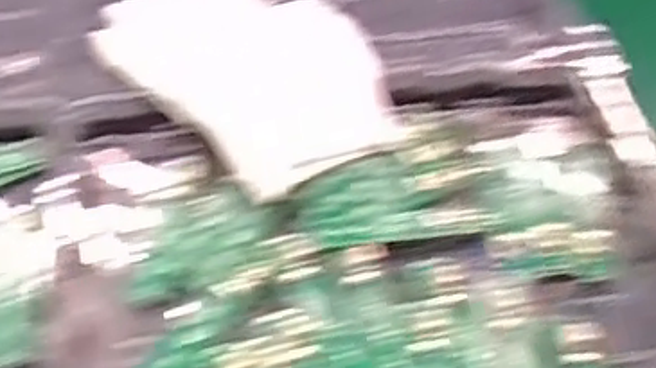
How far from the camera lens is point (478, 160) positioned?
504mm

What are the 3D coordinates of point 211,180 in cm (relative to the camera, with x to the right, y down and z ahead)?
(-5.6, -0.2, 48.4)

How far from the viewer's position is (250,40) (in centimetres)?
53.0

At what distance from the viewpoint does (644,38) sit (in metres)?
0.742

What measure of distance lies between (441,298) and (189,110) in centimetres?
14.9

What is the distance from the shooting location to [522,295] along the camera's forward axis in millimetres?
448

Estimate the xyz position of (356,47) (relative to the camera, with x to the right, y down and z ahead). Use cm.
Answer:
(1.4, -7.0, 52.5)

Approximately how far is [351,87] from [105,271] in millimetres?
155

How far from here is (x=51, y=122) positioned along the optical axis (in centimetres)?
47.7

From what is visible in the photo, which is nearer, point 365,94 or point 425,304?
point 425,304

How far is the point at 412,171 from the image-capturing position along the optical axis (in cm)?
49.8

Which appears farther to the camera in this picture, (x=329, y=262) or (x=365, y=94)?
(x=365, y=94)

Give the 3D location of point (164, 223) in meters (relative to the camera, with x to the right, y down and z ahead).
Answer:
(-0.076, 0.018, 0.464)

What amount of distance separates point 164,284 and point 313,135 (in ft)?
0.339

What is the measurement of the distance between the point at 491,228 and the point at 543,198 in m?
0.032

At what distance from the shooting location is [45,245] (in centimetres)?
44.4

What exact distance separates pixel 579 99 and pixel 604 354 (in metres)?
0.144

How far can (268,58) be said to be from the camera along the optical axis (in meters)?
0.518

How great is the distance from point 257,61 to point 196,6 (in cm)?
7.1

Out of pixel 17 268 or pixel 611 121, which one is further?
pixel 611 121

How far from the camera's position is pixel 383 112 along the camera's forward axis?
0.505m
